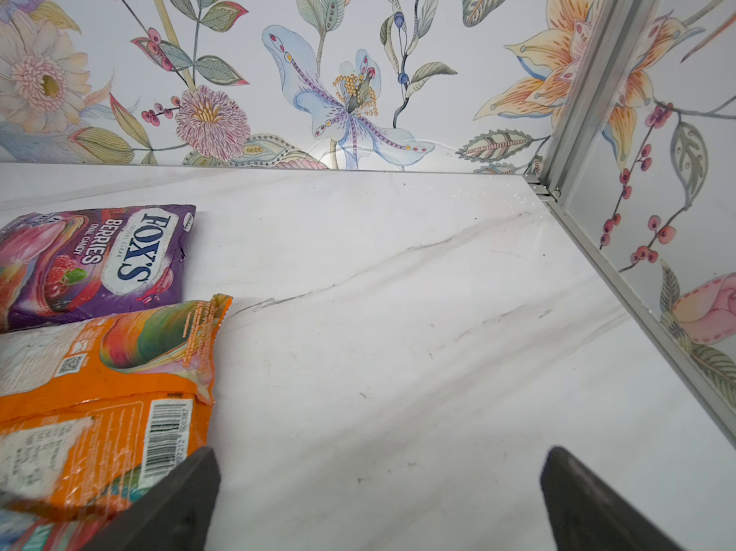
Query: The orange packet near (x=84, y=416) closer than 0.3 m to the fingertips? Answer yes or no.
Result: yes
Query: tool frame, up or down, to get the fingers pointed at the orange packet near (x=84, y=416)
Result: down
